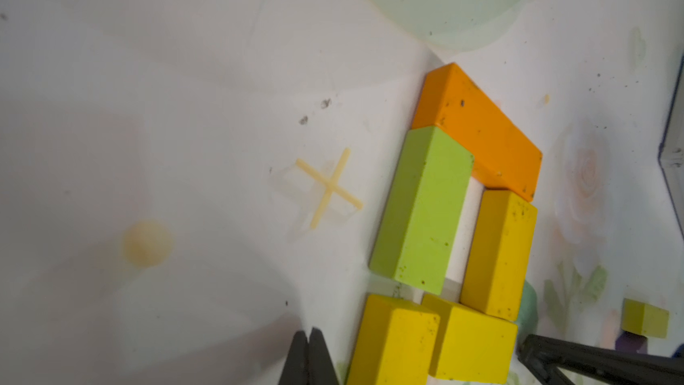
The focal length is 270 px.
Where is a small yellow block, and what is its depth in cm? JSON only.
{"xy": [493, 286], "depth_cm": 13.3}
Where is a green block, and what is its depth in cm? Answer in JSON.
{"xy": [414, 240], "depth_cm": 10.6}
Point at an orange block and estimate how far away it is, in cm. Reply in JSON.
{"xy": [455, 107], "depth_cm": 11.6}
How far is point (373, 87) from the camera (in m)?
0.112
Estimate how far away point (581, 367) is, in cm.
16.1
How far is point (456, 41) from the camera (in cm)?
13.6
